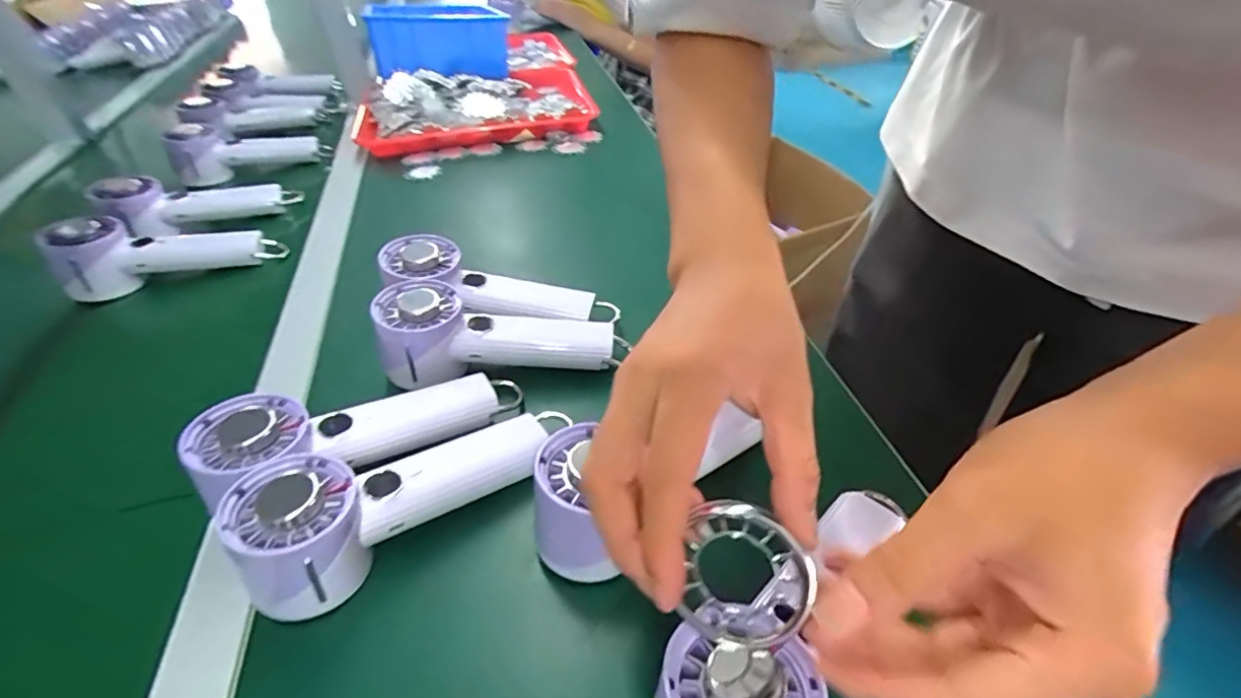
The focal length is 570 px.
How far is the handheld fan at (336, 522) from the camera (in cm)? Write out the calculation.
Endpoints: (243, 586), (567, 416)
Real span ~ 22.3 cm
Span in pixels = sqrt((567 - 243)**2 + (586 - 416)**2) = 366 px
Distance from the camera = focal length * real span / span in pixels = 570 * 22.3 / 366 = 34.7 cm
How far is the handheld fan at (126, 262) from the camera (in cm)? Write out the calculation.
Endpoints: (56, 280), (261, 232)
Real span ~ 21.8 cm
Span in pixels = sqrt((261 - 56)**2 + (280 - 232)**2) = 211 px
Distance from the camera = focal length * real span / span in pixels = 570 * 21.8 / 211 = 58.9 cm
